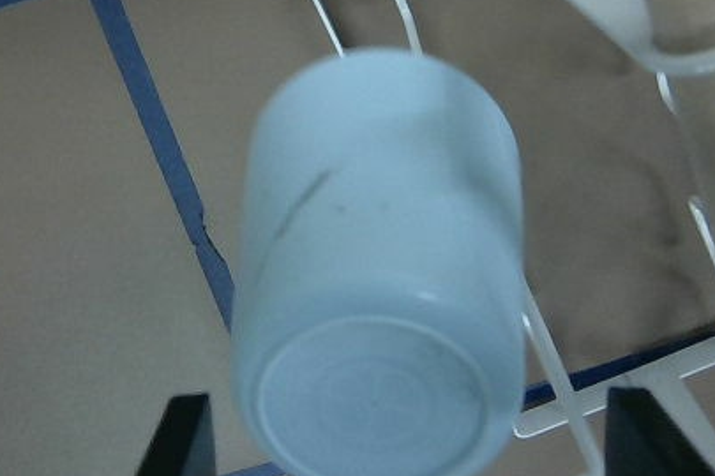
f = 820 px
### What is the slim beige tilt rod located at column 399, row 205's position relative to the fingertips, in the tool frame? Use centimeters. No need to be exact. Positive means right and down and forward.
No slim beige tilt rod in view

